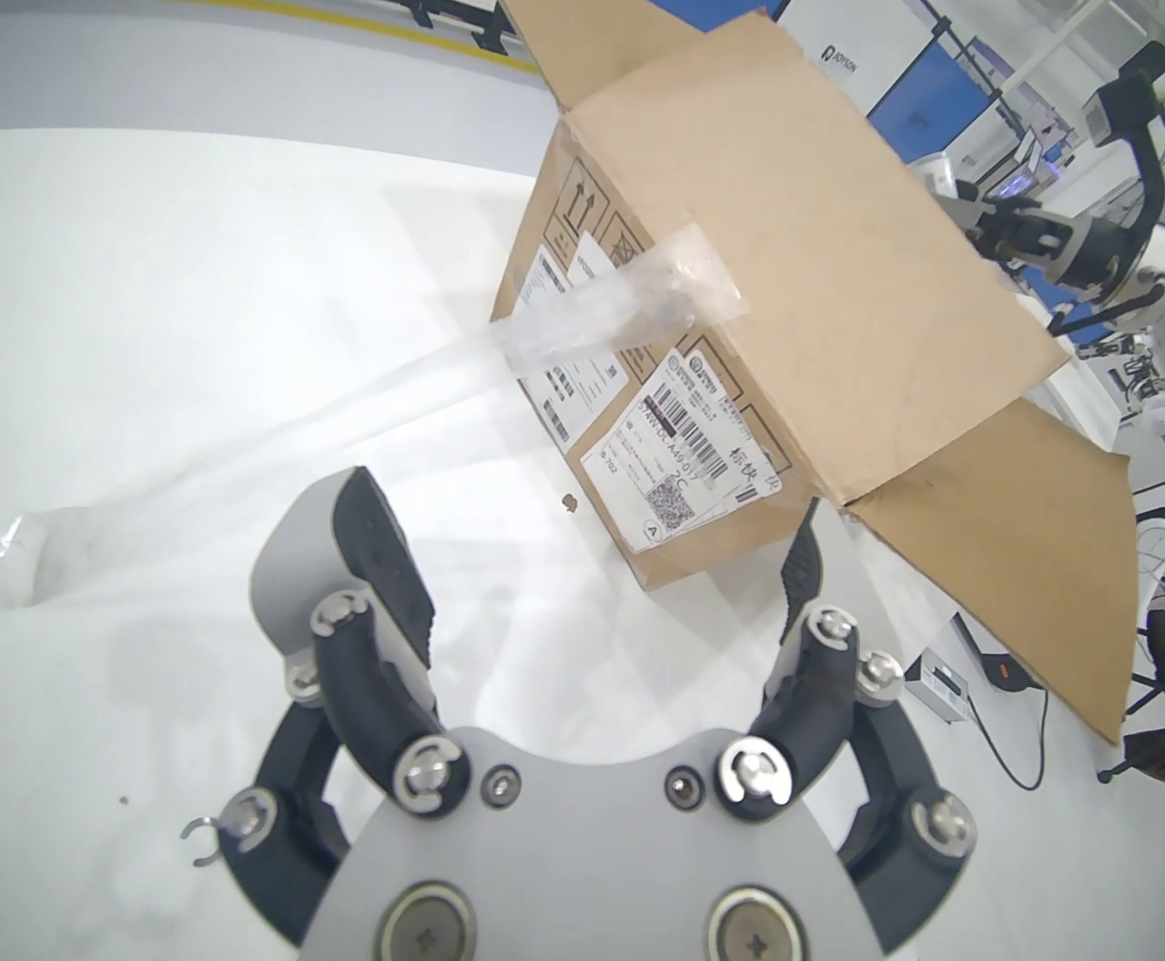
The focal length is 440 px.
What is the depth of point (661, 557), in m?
0.271
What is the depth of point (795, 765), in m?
0.061
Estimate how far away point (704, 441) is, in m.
0.209
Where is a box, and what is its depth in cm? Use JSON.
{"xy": [1033, 509], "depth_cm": 20.0}
